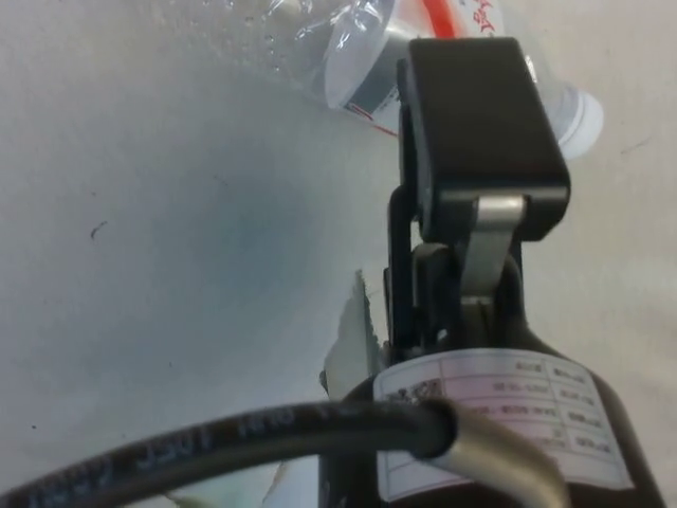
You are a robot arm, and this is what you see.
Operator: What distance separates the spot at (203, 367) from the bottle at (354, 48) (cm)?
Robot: I get 28.7 cm.
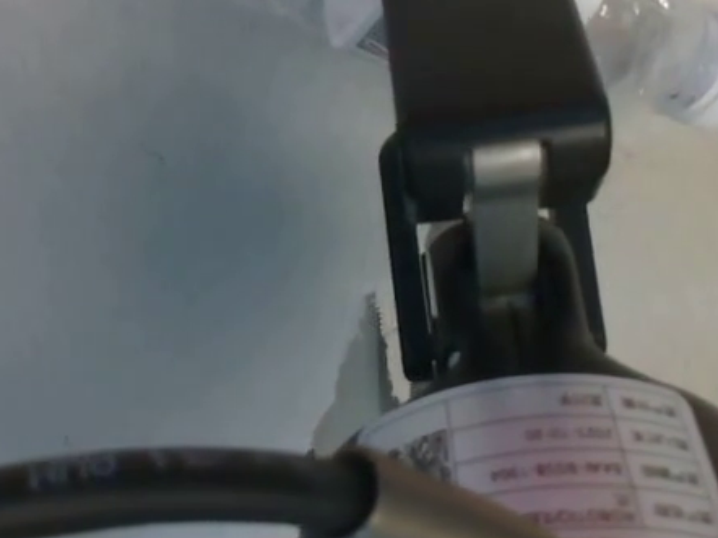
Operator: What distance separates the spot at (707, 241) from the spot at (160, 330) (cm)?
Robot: I get 21.6 cm.
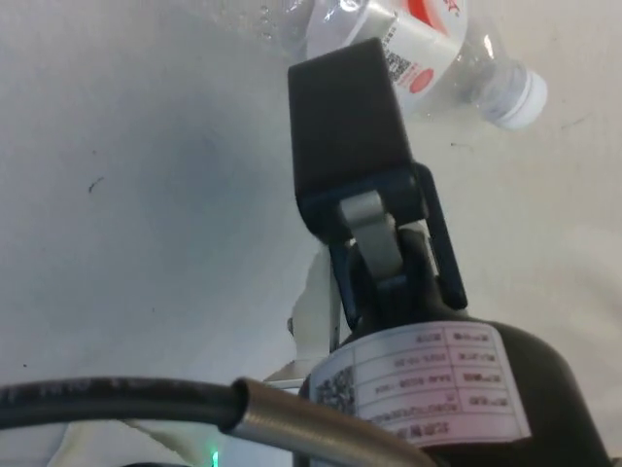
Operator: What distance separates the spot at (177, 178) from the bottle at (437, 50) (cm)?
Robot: I get 18.6 cm.
